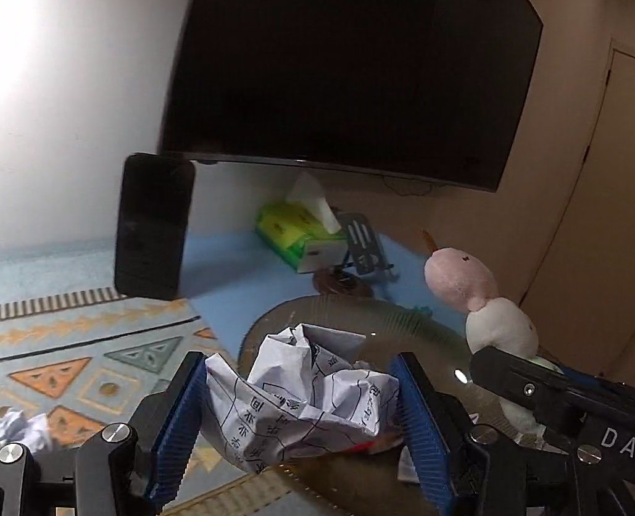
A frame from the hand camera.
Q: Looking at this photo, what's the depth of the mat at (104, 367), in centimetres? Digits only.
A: 29.1
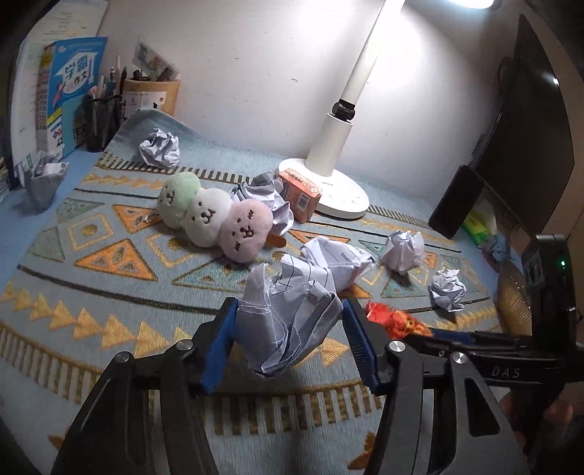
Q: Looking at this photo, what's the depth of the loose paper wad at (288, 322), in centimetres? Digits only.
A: 9.1
